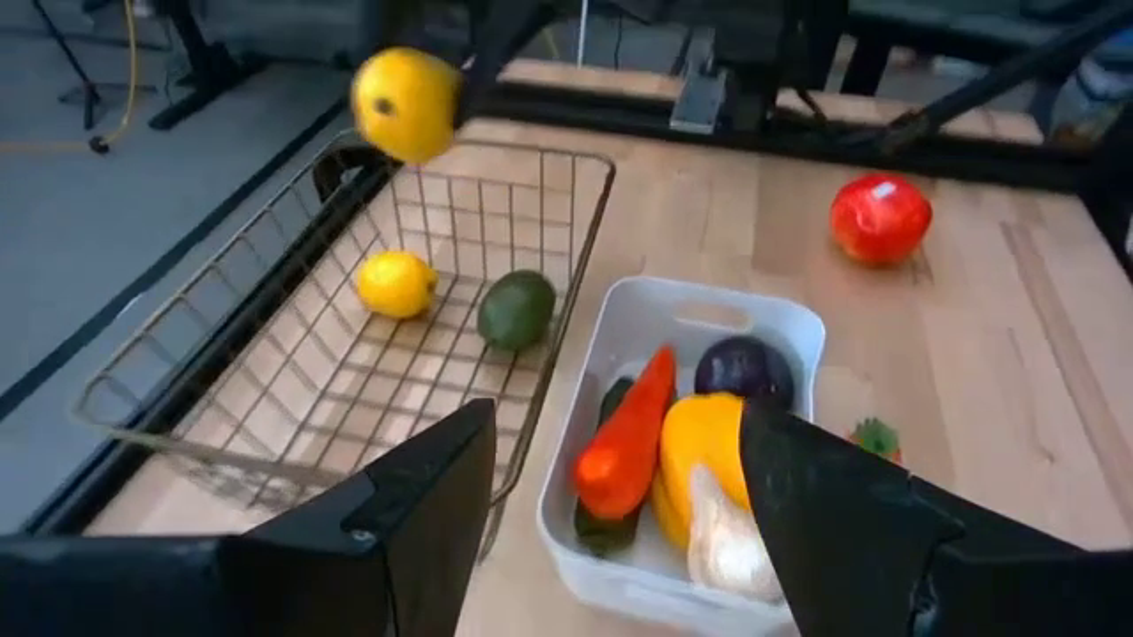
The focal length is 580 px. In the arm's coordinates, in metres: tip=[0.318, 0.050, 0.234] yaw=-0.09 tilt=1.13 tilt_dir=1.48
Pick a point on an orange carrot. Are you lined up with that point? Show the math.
Orange carrot: pixel (624, 445)
Going straight down, the gripper lands: below the image
Gap right in the image ≈ 0.015 m
Gap up in the image ≈ 0.105 m
Image right, in the arm's axes = (cos(yaw), sin(yaw)) = (cos(-0.09), sin(-0.09)) = (0.996, -0.090)
Image up, in the arm's axes = (-sin(yaw), cos(yaw)) = (0.090, 0.996)
Move = gap right * image right + gap up * image up = 0.015 * (0.996, -0.090) + 0.105 * (0.090, 0.996) = (0.024, 0.103) m
Goal = tip + move = (0.318, 0.050) + (0.024, 0.103) = (0.342, 0.153) m
Distance to move = sqrt(0.024^2 + 0.103^2) = 0.106 m
Lined up (within 0.02 m)? 0.106 >= 0.02, so no
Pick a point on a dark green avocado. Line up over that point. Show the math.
Dark green avocado: pixel (516, 308)
Going straight down, the gripper lands: below the image
Gap right in the image ≈ -0.052 m
Gap up in the image ≈ 0.236 m
Image right, in the arm's axes = (cos(yaw), sin(yaw)) = (cos(-0.09), sin(-0.09)) = (0.996, -0.090)
Image up, in the arm's axes = (-sin(yaw), cos(yaw)) = (0.090, 0.996)
Move = gap right * image right + gap up * image up = -0.052 * (0.996, -0.090) + 0.236 * (0.090, 0.996) = (-0.031, 0.240) m
Goal = tip + move = (0.318, 0.050) + (-0.031, 0.240) = (0.287, 0.290) m
Distance to move = sqrt((-0.031)^2 + 0.240^2) = 0.242 m
Lined up before moving (within 0.02 m)? 0.242 >= 0.02, so no
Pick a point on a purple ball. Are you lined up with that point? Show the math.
Purple ball: pixel (744, 370)
Going straight down, the gripper lands: below the image
Gap right in the image ≈ 0.094 m
Gap up in the image ≈ 0.167 m
Image right, in the arm's axes = (cos(yaw), sin(yaw)) = (cos(-0.09), sin(-0.09)) = (0.996, -0.090)
Image up, in the arm's axes = (-sin(yaw), cos(yaw)) = (0.090, 0.996)
Move = gap right * image right + gap up * image up = 0.094 * (0.996, -0.090) + 0.167 * (0.090, 0.996) = (0.109, 0.158) m
Goal = tip + move = (0.318, 0.050) + (0.109, 0.158) = (0.427, 0.208) m
Distance to move = sqrt(0.109^2 + 0.158^2) = 0.192 m
Lined up (within 0.02 m)? 0.192 >= 0.02, so no
